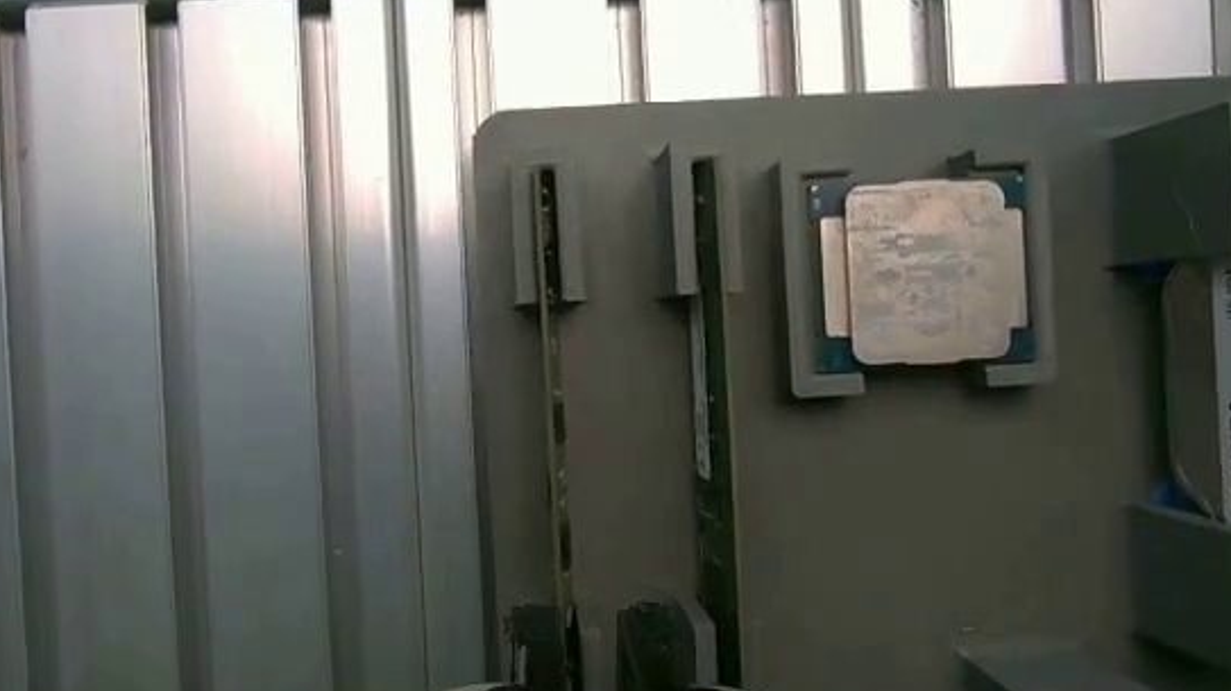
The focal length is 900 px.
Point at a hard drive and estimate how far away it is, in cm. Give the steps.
Location: (1223, 422)
Endpoints: (1209, 261), (1209, 513)
Apparent size = 513 - 261 = 252 px
Physical size ≈ 5.9 cm
Distance = focal length · physical size / apparent size = 900 · 5.9 / 252 = 21.1 cm
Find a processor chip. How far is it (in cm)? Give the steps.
Location: (923, 277)
Endpoints: (932, 179), (937, 363)
Apparent size = √((937 - 932)² + (363 - 179)²) = 184 px
Physical size ≈ 4.3 cm
Distance = focal length · physical size / apparent size = 900 · 4.3 / 184 = 21.0 cm
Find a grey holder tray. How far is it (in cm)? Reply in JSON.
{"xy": [626, 524], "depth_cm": 22.3}
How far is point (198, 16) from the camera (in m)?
0.231
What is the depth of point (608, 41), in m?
0.233
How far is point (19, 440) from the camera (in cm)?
23.0
